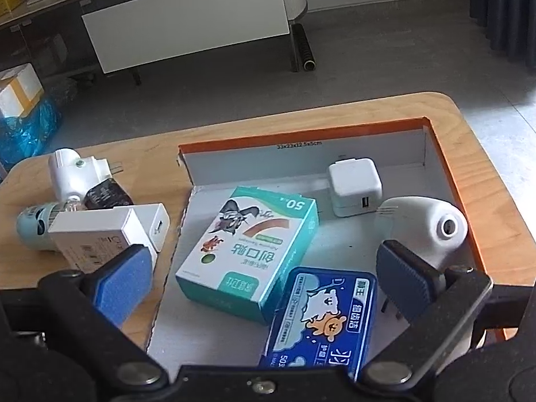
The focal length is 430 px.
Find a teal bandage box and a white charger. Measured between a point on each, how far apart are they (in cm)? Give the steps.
Teal bandage box: at (246, 249), depth ≈ 28.3 cm
White charger: at (355, 186), depth ≈ 31.4 cm
Gap across the image ≈ 9.0 cm
Depth gap = 31.4 − 28.3 = 3.1 cm
Straight-line distance = √(gap across the image² + depth gap²) = √(9.0² + 3.1²) = 9.5 cm
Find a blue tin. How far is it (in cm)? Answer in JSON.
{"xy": [318, 318], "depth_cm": 22.8}
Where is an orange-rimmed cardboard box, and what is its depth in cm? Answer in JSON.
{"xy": [403, 165], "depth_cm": 35.7}
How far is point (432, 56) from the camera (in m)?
1.267
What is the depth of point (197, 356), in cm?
25.3
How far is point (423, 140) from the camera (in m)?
0.343
